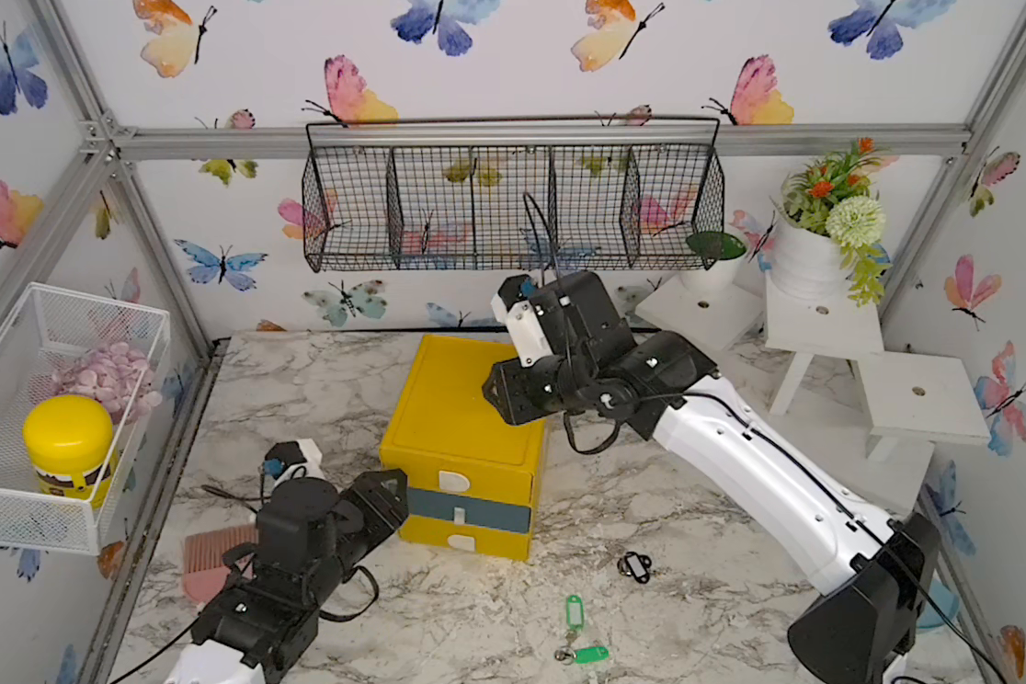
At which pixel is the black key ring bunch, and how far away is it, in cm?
(635, 564), 96.3 cm
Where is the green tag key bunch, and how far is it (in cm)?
(568, 655), 88.4 cm
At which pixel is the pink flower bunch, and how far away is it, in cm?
(114, 375), 70.1 cm
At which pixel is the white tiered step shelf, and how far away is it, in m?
(876, 418), 0.929 m
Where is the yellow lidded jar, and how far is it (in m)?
(68, 438), 0.646 m
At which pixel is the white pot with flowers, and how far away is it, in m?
(830, 239), 0.863 m
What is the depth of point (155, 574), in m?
0.96
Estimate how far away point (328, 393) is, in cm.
117.1
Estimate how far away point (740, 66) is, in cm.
91.8
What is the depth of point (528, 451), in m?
0.81
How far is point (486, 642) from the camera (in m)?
0.90
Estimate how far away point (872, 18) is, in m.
0.86
